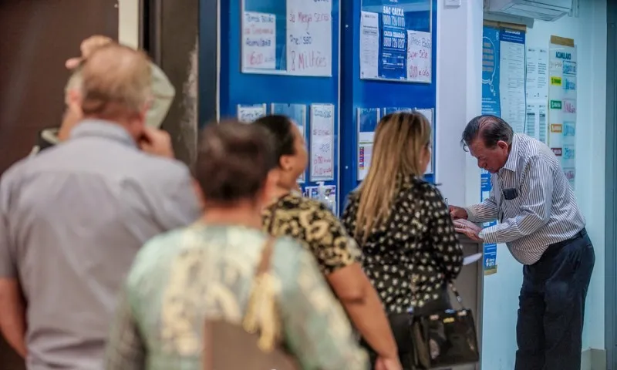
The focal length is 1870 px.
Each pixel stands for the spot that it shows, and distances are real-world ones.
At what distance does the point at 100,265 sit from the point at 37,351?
0.33 metres

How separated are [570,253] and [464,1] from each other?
1.66m

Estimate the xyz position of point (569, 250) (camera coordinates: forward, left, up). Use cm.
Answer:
(1140, -159, -40)

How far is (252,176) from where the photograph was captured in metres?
4.08

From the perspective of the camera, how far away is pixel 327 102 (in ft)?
31.8

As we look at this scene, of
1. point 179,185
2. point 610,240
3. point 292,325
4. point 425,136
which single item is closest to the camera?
point 292,325

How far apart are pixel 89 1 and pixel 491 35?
17.1 feet

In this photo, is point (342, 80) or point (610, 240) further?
point (610, 240)

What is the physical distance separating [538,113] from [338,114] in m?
4.25

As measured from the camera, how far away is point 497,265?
13102 millimetres

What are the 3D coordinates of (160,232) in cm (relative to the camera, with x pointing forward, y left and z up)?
(492, 39, -12)

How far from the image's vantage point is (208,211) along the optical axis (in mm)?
4098

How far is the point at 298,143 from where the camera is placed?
22.2ft

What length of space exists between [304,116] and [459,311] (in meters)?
2.23

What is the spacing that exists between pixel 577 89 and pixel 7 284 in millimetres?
10031

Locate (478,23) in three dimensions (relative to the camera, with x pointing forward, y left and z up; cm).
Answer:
(1170, -106, 101)

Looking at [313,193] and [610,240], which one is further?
[610,240]

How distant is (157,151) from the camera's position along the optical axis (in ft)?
17.8

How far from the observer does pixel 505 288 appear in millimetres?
13320

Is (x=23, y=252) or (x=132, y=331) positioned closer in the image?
(x=132, y=331)

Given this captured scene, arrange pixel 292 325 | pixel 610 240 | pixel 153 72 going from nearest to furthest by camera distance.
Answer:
pixel 292 325 < pixel 153 72 < pixel 610 240

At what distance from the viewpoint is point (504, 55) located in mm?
12937

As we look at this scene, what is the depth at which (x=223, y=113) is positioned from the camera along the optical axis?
27.8 feet
